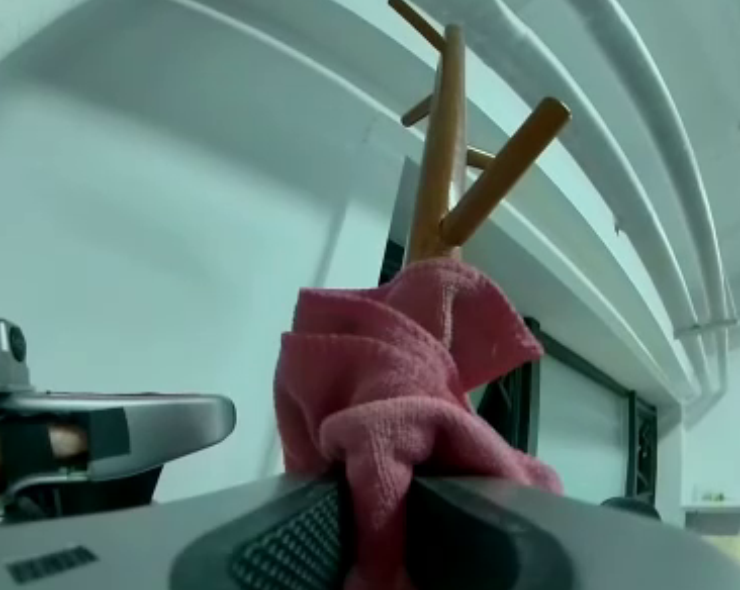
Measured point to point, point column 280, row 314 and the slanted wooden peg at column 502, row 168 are thirty-seven centimetres apart.
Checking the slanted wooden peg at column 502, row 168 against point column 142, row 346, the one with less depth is the slanted wooden peg at column 502, row 168.
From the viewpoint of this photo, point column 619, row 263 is one hundred nine centimetres away.
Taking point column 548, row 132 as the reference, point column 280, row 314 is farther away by thirty-two centimetres.
